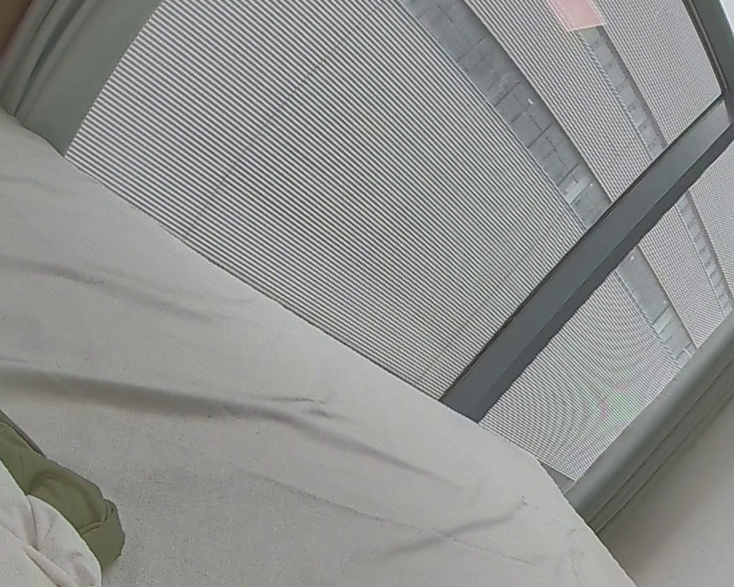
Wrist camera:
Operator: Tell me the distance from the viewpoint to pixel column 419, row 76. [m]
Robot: 1.169m.
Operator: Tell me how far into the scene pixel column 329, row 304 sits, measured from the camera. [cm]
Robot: 129.2cm.
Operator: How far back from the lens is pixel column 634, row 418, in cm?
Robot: 158.7cm.
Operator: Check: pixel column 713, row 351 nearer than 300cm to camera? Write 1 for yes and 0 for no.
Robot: 1
